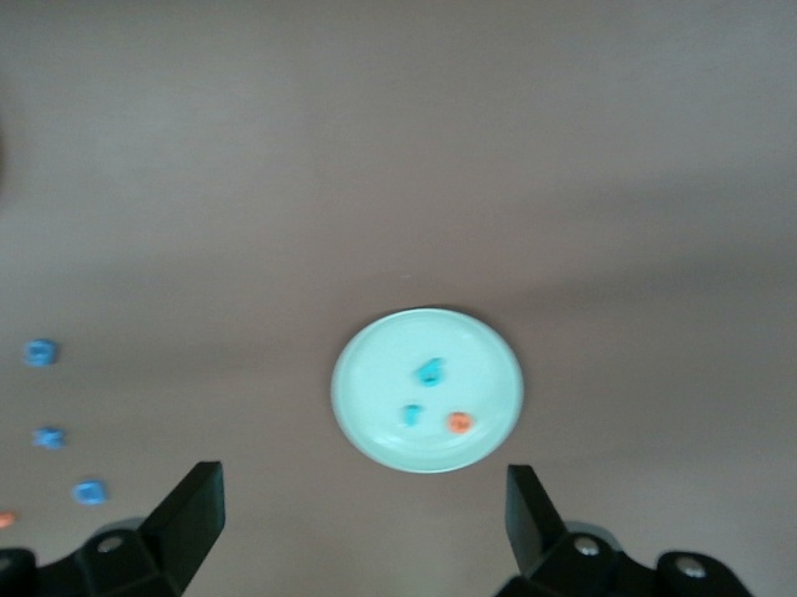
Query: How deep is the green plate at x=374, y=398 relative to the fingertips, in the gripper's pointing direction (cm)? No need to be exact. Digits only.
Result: 37
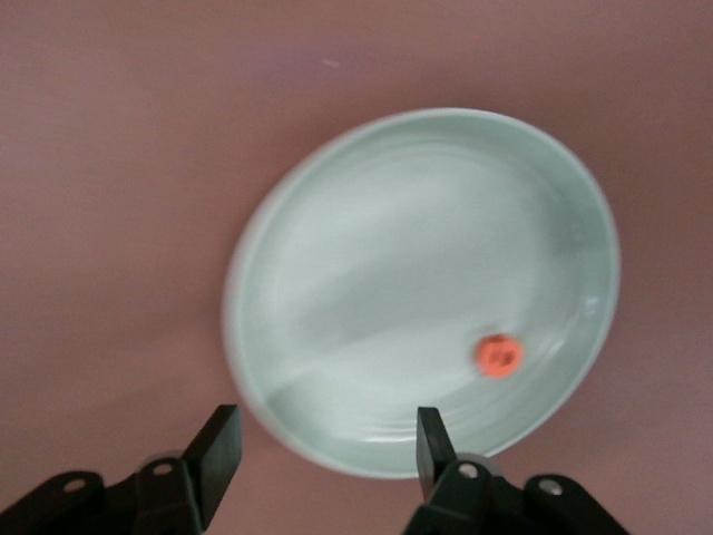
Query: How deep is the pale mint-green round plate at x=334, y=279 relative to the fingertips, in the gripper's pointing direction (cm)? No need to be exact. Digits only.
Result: 6
